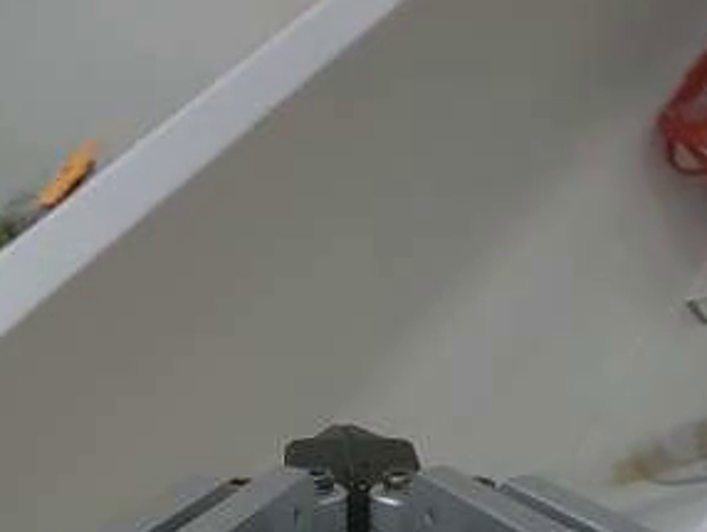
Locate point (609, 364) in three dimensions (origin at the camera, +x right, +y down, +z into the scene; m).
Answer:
(0.182, 0.070, 0.712)

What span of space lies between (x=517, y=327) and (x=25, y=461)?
1.111 feet

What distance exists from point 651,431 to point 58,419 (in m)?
0.375

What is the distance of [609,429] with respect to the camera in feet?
2.210

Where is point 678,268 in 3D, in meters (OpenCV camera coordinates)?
(0.246, 0.001, 0.755)

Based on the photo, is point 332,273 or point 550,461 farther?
point 550,461

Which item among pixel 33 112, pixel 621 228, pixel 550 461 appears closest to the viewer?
pixel 33 112

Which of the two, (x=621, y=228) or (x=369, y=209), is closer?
(x=369, y=209)

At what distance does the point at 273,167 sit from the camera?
58.4cm

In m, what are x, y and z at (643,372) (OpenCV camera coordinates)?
(0.205, 0.075, 0.706)

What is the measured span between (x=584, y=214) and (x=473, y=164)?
0.345 ft

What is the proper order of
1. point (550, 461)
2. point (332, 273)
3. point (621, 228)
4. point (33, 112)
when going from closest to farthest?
1. point (33, 112)
2. point (332, 273)
3. point (550, 461)
4. point (621, 228)

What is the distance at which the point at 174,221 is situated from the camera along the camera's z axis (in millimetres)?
541

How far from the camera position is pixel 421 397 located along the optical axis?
61.9cm

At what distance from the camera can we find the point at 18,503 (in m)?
0.475

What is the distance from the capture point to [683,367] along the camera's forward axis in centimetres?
67.8

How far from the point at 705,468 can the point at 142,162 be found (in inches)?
15.81

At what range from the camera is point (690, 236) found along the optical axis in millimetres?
779

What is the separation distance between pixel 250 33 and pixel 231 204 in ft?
0.366

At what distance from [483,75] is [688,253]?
0.222 m

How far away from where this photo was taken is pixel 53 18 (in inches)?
20.64

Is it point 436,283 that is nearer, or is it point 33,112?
point 33,112

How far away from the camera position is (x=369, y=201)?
619mm
